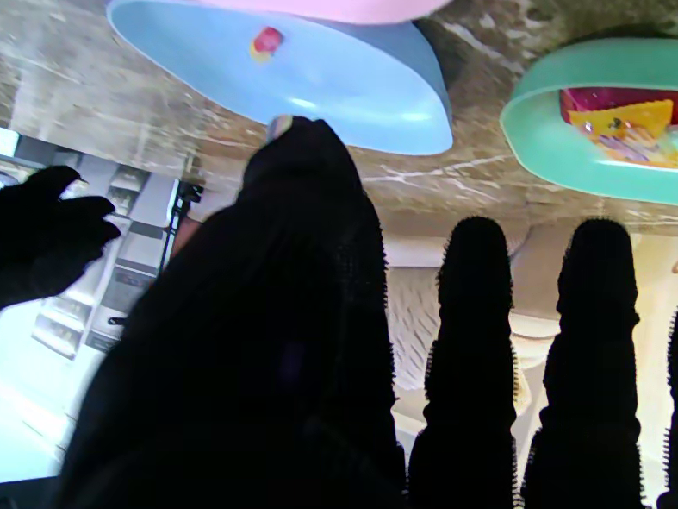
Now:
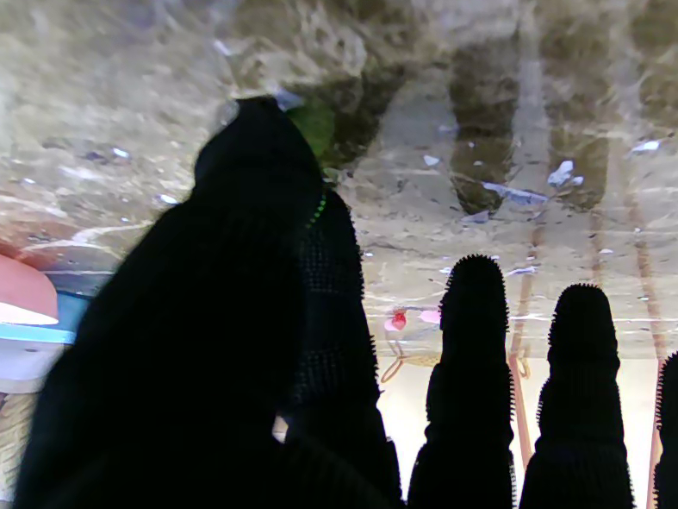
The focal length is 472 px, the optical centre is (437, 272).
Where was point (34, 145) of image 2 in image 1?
out of view
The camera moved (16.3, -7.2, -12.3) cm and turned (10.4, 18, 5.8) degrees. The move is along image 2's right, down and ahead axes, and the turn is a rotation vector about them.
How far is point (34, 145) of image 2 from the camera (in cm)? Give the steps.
Match in image 1: out of view, so can't triangulate
Depth ≈ 10.9 cm
